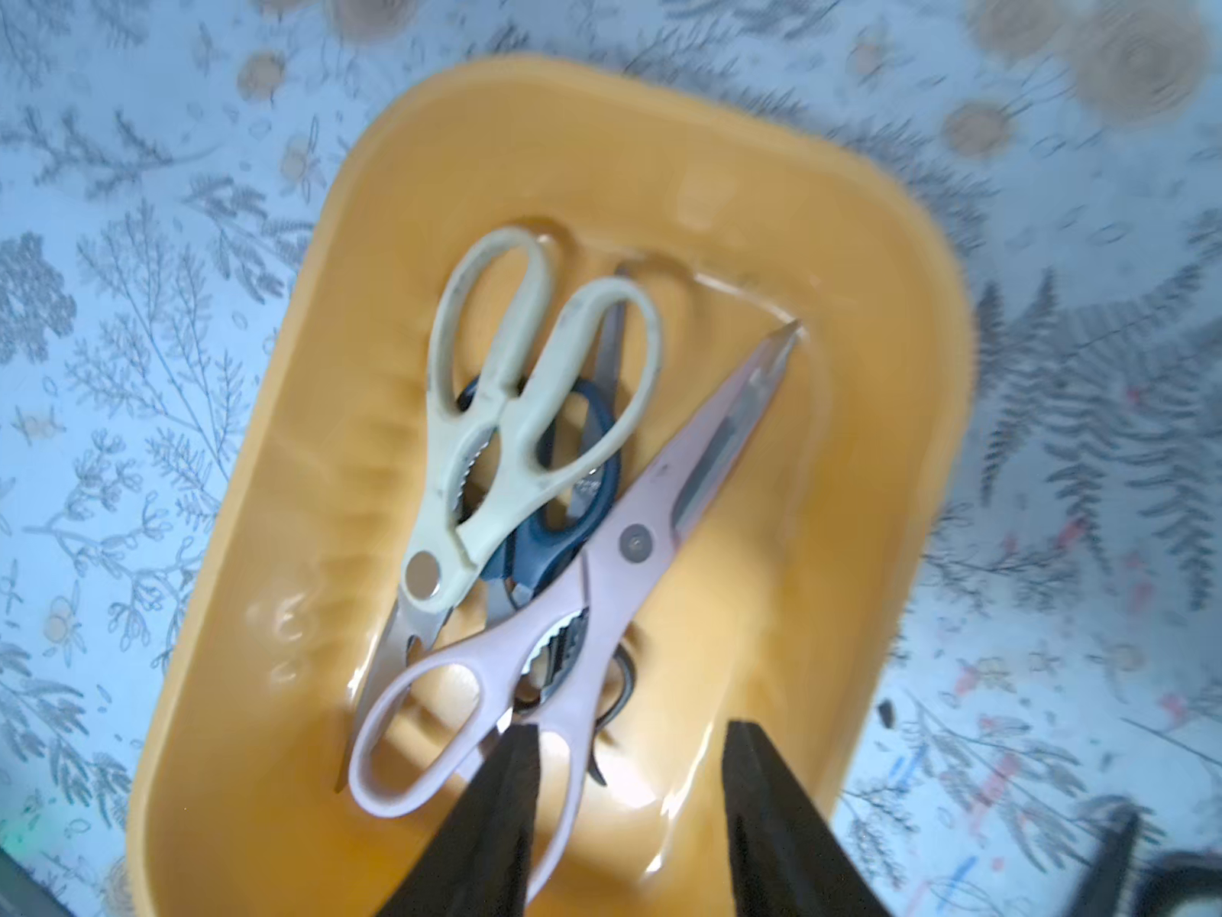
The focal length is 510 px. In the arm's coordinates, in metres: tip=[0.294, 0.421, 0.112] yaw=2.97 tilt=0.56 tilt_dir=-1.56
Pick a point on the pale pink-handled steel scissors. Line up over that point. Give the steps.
Pale pink-handled steel scissors: at (619, 572)
Where the gripper would land: (660, 636)
Error right in the image ≈ -0.013 m
Error up in the image ≈ 0.022 m
Image right, in the arm's axes = (cos(yaw), sin(yaw)) = (cos(2.97), sin(2.97)) = (-0.985, 0.171)
Image up, in the arm's axes = (-sin(yaw), cos(yaw)) = (-0.171, -0.985)
Move = error right × image right + error up × image up = -0.013 × (-0.985, 0.171) + 0.022 × (-0.171, -0.985) = (0.009, -0.024) m
Target = tip + move = (0.294, 0.421) + (0.009, -0.024) = (0.303, 0.397) m
Length of the move = √(0.009² + (-0.024)²) = 0.026 m
Lined up before the move (within 0.02 m)? 0.026 ≥ 0.02, so no
